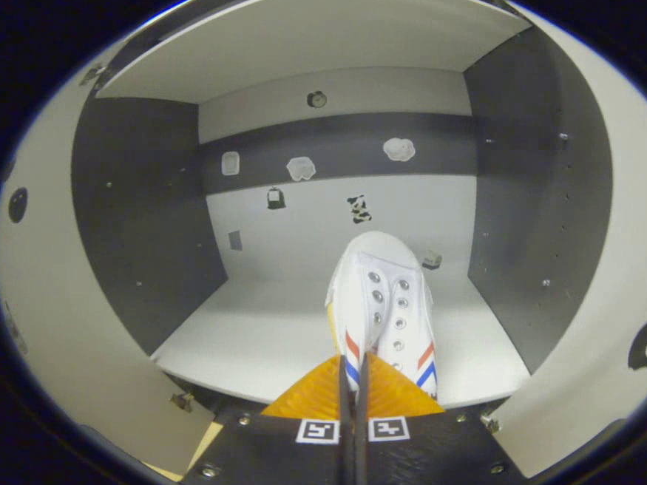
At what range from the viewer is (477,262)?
331mm

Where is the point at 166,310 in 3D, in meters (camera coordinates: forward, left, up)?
(0.300, 0.253, -0.115)

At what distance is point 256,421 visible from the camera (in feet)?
0.198

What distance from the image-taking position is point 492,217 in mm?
272

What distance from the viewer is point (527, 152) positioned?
159 mm

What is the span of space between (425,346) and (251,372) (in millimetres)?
207

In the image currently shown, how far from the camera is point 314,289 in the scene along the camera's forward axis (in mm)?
407

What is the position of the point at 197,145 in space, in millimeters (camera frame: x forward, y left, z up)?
(383, 252, 218)

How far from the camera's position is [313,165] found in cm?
36.5

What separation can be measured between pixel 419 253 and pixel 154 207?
44.4 centimetres

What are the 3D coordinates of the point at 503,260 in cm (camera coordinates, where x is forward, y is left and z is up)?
(24.2, -23.1, -2.3)

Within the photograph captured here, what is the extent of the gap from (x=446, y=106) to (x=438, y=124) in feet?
0.138

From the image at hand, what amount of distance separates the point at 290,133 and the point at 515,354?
0.480 meters

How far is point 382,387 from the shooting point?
9.3cm

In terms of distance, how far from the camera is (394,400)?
0.262ft

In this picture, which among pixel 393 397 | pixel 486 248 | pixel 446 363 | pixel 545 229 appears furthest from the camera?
pixel 486 248

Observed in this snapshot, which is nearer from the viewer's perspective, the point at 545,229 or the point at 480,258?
the point at 545,229

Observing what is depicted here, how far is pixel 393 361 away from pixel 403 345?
0.014 meters

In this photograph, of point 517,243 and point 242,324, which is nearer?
point 517,243

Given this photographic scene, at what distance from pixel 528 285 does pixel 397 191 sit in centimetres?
24.6

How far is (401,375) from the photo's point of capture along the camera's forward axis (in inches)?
4.02

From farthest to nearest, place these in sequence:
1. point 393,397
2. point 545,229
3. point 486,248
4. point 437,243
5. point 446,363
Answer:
point 437,243 → point 486,248 → point 446,363 → point 545,229 → point 393,397

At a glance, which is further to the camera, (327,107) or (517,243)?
(327,107)
